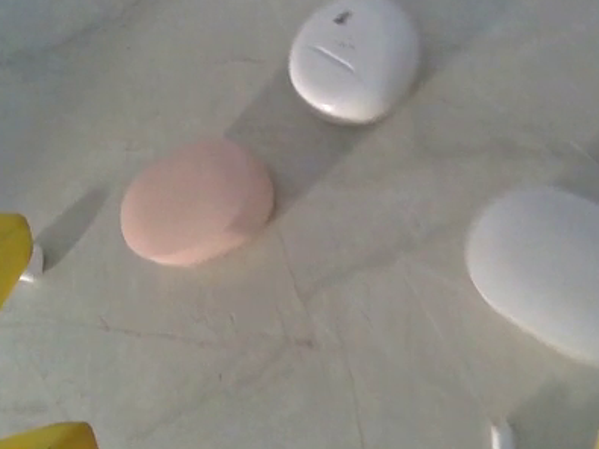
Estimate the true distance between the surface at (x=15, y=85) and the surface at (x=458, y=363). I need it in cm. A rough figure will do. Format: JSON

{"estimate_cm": 27}

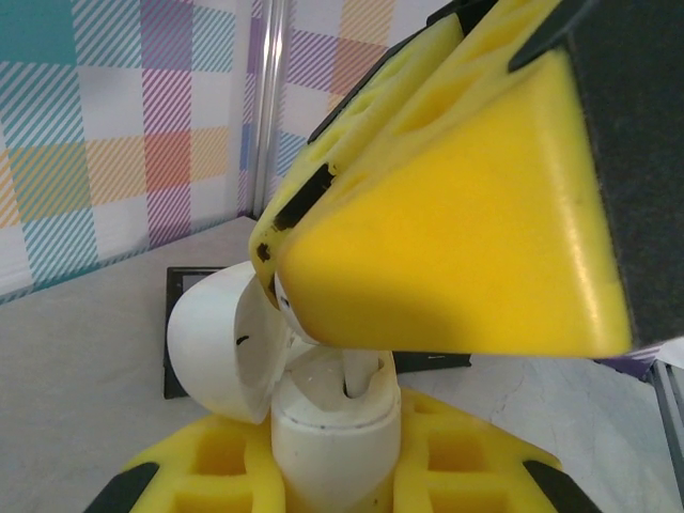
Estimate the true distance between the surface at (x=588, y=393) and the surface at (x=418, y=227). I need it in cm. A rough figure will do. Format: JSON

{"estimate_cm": 59}

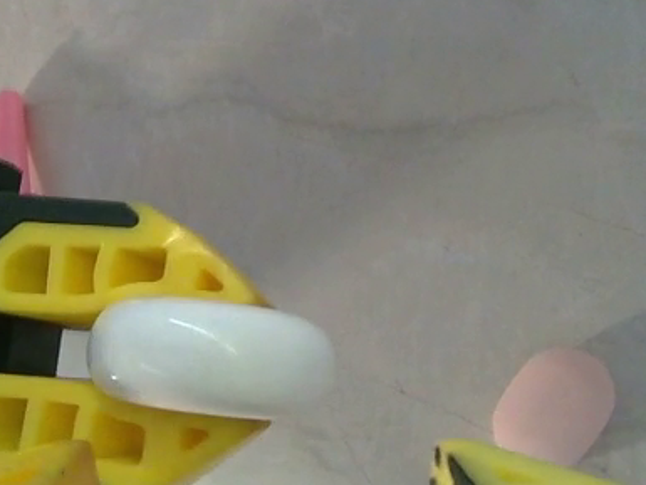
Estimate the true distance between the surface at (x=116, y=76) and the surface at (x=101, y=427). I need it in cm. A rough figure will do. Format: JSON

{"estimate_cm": 41}

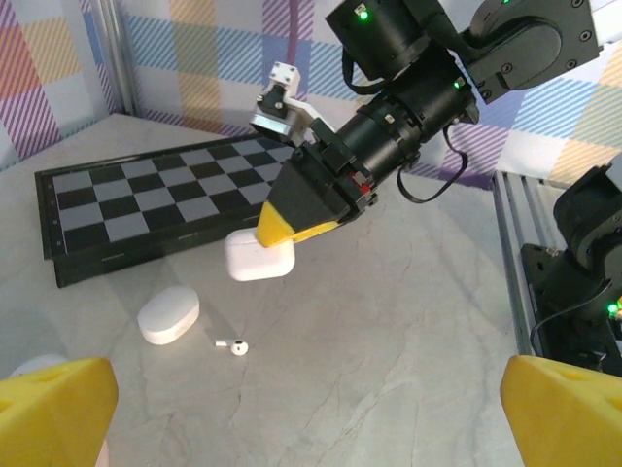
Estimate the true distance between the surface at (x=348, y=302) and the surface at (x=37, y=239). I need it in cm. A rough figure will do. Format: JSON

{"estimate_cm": 37}

